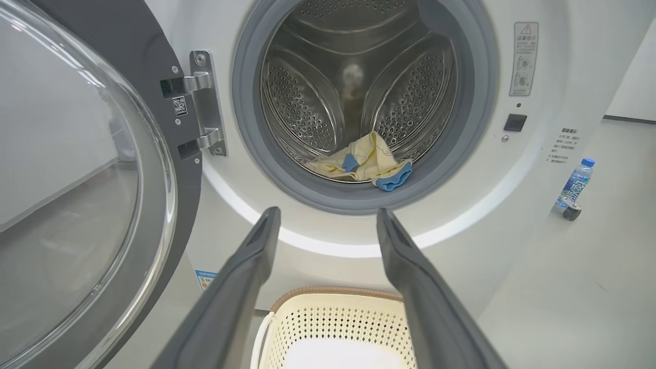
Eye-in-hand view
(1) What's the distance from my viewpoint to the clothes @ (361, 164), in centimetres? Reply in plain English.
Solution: Close to 47.7 centimetres.
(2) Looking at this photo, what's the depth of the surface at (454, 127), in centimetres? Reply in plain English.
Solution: Around 32.9 centimetres.
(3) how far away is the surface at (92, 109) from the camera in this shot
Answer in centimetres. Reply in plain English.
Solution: Looks like 18.4 centimetres.
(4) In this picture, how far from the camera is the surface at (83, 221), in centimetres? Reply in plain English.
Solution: 20.4 centimetres or so.
